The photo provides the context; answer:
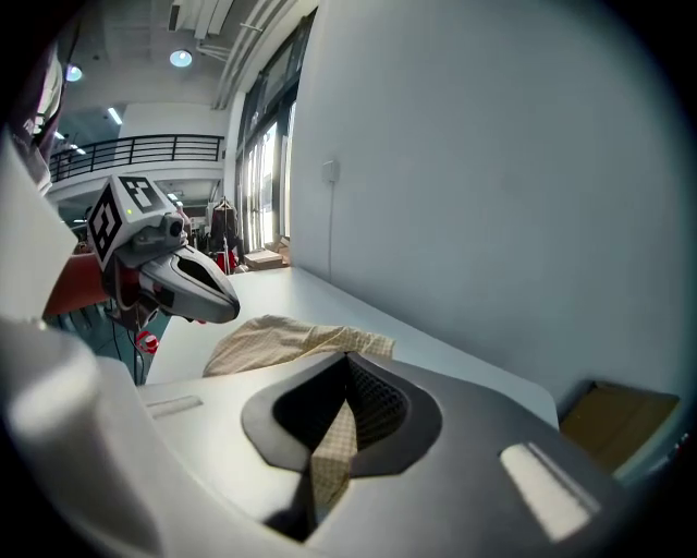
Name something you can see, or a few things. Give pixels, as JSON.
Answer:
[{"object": "pants", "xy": [289, 339]}]

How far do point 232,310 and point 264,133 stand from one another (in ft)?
9.724

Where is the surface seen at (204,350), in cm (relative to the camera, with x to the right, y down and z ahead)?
(-30.7, 16.8, 26.8)

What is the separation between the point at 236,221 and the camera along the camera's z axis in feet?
9.716

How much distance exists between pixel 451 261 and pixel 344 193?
19.03 inches

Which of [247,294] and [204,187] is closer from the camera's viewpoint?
[247,294]

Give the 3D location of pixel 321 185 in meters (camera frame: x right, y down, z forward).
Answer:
(-0.121, -0.417, 0.736)

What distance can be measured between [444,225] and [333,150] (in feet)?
1.906

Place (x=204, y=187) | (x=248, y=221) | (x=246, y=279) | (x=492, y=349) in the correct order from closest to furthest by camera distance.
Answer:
1. (x=492, y=349)
2. (x=246, y=279)
3. (x=248, y=221)
4. (x=204, y=187)

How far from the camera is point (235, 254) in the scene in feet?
9.943

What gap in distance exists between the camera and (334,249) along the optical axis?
2.456ft

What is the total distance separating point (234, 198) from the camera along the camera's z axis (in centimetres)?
323.2

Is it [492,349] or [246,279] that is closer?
[492,349]

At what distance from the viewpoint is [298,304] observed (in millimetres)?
540

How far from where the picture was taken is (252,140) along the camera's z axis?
6.989ft

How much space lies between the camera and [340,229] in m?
0.701

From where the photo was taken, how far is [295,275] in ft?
2.833

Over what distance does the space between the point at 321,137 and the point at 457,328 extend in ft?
3.244
